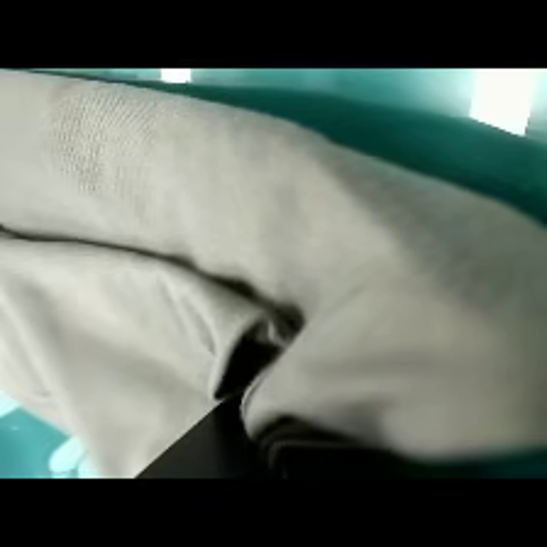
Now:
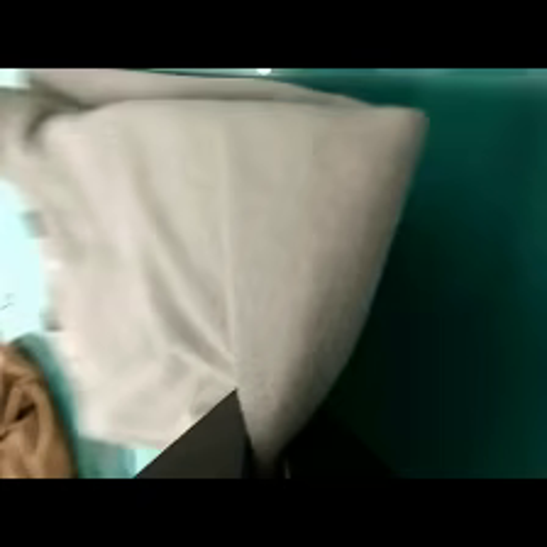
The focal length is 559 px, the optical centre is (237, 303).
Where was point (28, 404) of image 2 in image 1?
out of view
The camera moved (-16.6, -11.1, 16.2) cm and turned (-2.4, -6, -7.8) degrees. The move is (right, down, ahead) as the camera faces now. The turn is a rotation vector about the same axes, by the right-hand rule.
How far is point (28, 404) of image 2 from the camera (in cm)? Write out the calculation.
Same point in image 1: out of view, so can't triangulate
Depth ~ 59.5 cm
